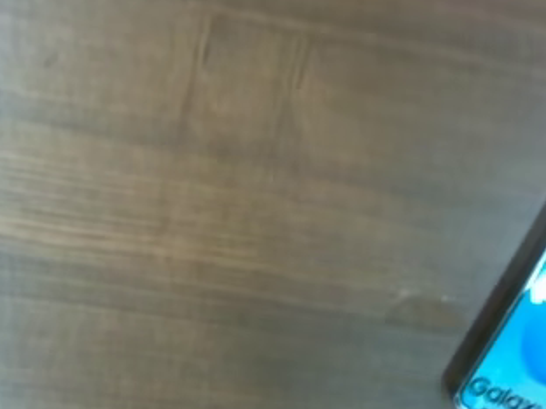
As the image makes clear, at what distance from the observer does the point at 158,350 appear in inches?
8.99

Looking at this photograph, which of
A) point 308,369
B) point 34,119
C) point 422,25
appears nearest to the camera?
point 34,119

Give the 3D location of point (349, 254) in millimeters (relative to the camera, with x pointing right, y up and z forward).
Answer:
(30, -21, 236)

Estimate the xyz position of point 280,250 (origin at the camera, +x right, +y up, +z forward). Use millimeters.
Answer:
(3, -19, 230)

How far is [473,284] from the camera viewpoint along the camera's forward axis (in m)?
0.250

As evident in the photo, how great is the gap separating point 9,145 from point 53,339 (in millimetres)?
79

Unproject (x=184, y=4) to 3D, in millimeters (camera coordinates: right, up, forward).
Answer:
(-32, 71, 204)

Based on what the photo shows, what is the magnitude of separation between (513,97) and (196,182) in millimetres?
129

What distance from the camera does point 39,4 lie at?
0.194m

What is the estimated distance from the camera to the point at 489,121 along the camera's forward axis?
236mm

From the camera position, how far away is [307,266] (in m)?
0.233

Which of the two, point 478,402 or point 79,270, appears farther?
point 478,402

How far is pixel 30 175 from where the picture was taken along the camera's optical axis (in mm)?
205

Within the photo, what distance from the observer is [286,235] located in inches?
9.02

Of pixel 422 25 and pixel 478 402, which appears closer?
pixel 422 25

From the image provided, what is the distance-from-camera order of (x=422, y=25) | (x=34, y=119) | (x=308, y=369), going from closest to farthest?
(x=34, y=119), (x=422, y=25), (x=308, y=369)

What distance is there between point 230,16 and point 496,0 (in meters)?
0.101

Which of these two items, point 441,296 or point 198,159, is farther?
point 441,296

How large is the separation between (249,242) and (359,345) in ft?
0.222

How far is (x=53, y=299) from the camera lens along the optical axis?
0.216 meters

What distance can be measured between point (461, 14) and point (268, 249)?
0.376 feet

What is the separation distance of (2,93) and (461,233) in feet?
0.616

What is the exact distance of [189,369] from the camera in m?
0.233
